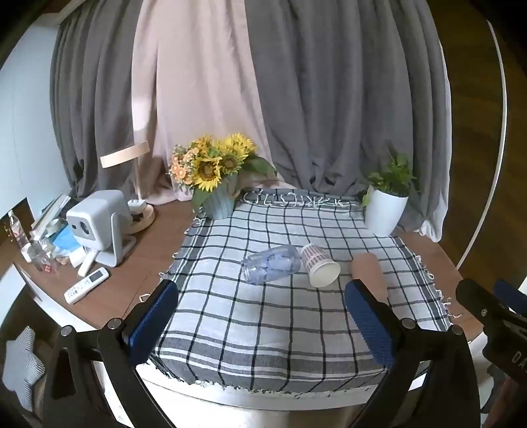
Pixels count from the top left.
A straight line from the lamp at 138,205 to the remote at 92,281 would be 330 mm long.
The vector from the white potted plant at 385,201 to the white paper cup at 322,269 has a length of 304 mm.
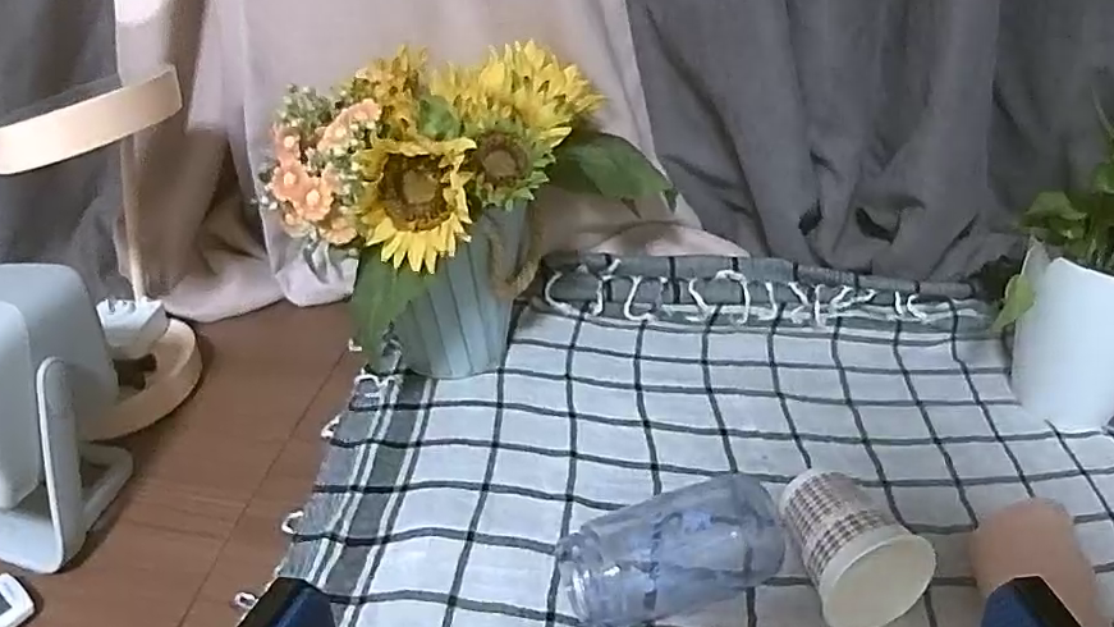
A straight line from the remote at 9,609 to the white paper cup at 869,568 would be 542 mm long.
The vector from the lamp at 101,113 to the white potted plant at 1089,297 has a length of 753 mm.
